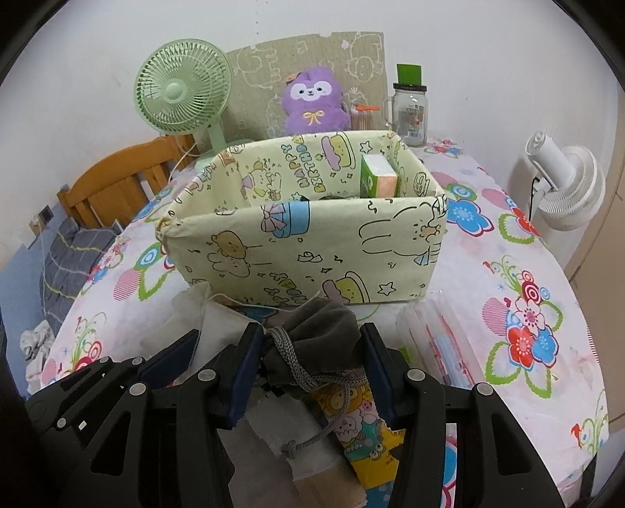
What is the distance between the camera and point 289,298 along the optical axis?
186 millimetres

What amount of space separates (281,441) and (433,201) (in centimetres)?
16.3

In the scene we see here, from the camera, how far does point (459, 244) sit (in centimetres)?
22.4

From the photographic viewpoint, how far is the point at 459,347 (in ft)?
0.414

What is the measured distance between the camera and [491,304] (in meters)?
0.169

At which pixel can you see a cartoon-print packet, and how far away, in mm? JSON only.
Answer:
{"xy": [359, 422], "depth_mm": 111}

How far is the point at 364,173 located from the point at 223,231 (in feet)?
0.472

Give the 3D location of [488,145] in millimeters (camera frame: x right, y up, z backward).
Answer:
(528, 361, -498)

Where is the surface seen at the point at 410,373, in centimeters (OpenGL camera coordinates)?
(3.6, -3.8, -7.5)

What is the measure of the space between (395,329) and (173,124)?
0.517 metres

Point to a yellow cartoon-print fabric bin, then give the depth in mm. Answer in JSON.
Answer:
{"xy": [304, 250], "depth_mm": 148}

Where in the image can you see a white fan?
[566, 188]

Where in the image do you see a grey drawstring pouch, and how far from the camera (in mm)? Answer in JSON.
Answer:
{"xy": [324, 332], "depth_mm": 113}

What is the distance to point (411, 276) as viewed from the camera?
16.1 cm

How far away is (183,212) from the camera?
6.71 inches

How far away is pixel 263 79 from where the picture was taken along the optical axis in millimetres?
468

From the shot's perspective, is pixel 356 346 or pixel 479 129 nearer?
pixel 356 346

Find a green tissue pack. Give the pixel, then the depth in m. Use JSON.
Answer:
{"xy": [377, 180], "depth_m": 0.186}

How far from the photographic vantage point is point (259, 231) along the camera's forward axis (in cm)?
13.6

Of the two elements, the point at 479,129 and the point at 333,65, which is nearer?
the point at 333,65

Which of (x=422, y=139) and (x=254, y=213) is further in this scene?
(x=422, y=139)

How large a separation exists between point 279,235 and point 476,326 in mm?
170
